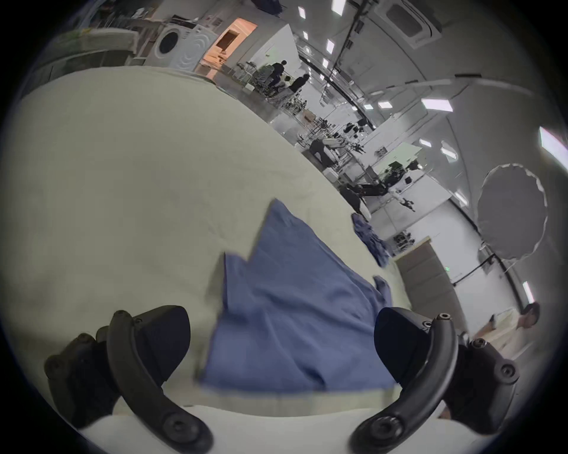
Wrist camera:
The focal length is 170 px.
depth difference (the spot at pixel <419, 253> farther than the shirt @ <295, 307>) - 32 in
foreground pick, the spot at pixel <313, 288> vs the spot at pixel <328, 175> - The spot at pixel <313, 288>
the spot at pixel <274, 291> range from camera - 9 in
the spot at pixel <240, 127> distance from lens - 20 in
the spot at pixel <429, 186>/the spot at pixel <324, 308> farther from lens - The spot at pixel <429, 186>
